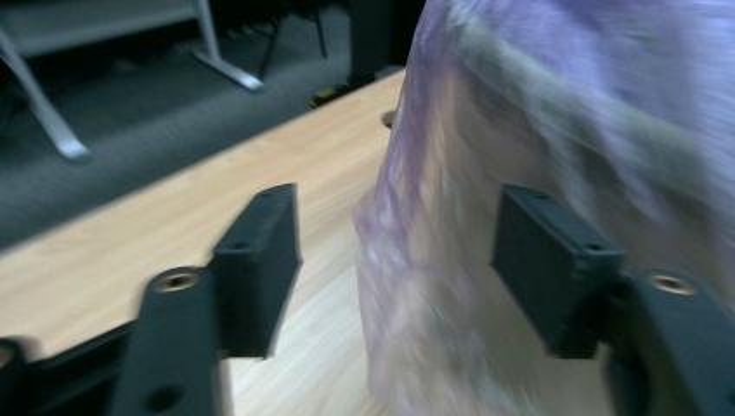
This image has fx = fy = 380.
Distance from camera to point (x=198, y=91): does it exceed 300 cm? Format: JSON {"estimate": false}
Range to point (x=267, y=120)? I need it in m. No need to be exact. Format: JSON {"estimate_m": 1.59}
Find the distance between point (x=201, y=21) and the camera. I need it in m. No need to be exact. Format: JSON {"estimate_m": 1.75}
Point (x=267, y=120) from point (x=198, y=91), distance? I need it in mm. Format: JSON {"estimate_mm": 408}
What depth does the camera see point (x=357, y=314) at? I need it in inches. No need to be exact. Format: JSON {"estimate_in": 10}
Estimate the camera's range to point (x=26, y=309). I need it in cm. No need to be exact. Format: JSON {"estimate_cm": 25}
